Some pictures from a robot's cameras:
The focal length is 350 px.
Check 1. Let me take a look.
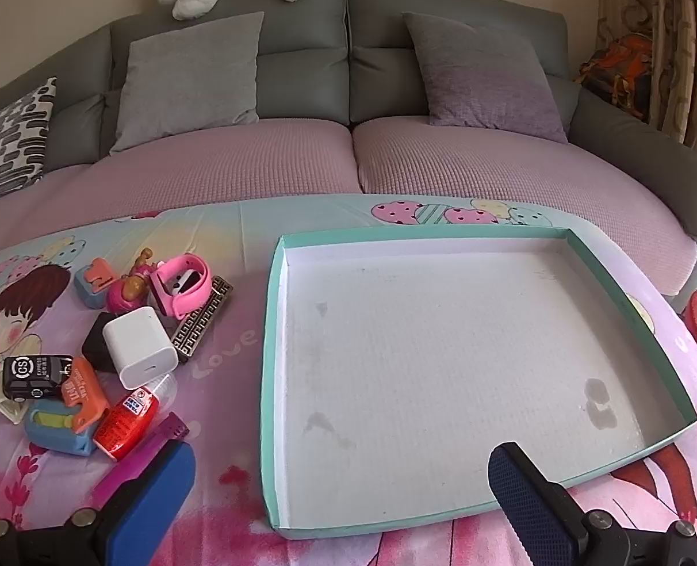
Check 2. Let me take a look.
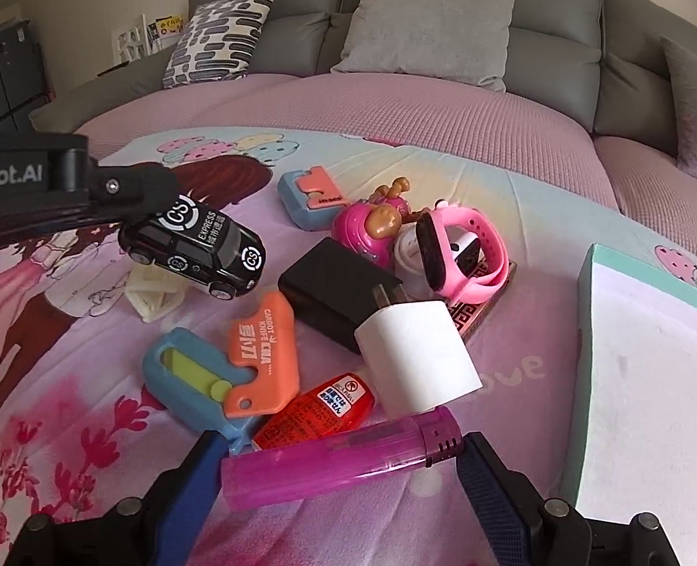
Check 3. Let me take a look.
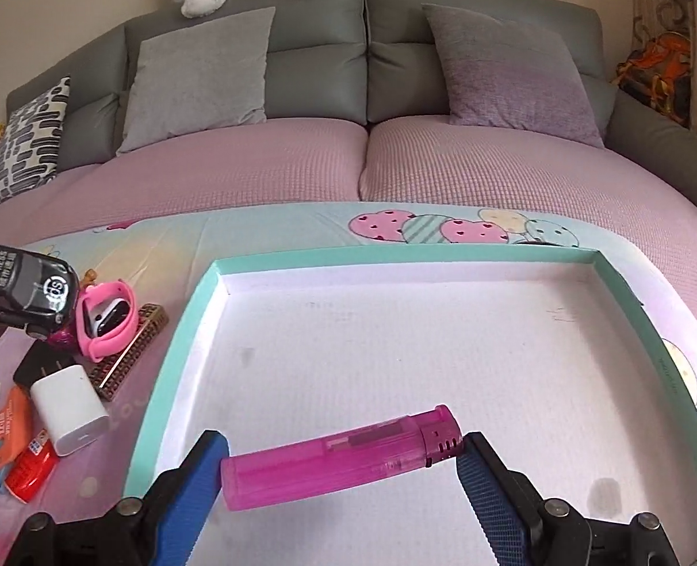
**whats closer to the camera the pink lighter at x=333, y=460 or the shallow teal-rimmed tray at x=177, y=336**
That would be the pink lighter.

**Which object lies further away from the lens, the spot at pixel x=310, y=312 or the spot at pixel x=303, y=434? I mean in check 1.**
I think the spot at pixel x=310, y=312.

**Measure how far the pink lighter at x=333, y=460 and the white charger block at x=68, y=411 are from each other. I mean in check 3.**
I get 165 millimetres.

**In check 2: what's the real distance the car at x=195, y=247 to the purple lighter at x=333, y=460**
About 102 millimetres apart.

